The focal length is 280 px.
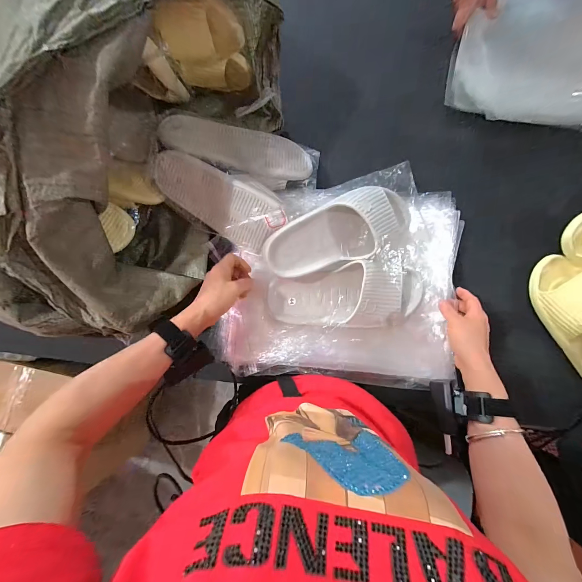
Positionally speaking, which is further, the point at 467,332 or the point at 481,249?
the point at 481,249

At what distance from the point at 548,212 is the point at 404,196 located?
26.1cm

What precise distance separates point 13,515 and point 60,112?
1.194ft

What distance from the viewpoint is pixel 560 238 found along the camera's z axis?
49.8 cm

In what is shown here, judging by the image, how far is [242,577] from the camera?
136 millimetres

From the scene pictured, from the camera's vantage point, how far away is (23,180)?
296 mm

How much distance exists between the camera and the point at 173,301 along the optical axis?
46.0cm

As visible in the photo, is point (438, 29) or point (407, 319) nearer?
point (407, 319)

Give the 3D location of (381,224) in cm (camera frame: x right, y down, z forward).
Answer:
(13.8, -10.2, 42.7)

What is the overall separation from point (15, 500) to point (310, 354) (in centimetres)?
34.9

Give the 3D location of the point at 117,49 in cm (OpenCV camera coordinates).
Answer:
(-17.9, -24.8, 28.6)

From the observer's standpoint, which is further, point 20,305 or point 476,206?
point 476,206

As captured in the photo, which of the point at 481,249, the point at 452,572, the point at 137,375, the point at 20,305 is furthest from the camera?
the point at 481,249

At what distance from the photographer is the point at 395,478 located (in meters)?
0.19

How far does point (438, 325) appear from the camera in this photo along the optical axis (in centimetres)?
48.5

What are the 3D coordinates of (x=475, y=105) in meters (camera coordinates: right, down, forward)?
(0.355, -0.357, 0.537)

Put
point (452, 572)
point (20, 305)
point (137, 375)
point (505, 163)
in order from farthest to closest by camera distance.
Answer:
point (505, 163)
point (20, 305)
point (137, 375)
point (452, 572)

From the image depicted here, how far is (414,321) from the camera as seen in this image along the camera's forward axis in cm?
48.6

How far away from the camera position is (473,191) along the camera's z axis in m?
0.57

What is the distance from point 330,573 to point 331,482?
0.134 ft

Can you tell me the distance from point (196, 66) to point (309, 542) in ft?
2.10

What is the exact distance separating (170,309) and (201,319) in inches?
4.75

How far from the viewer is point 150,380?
331 mm
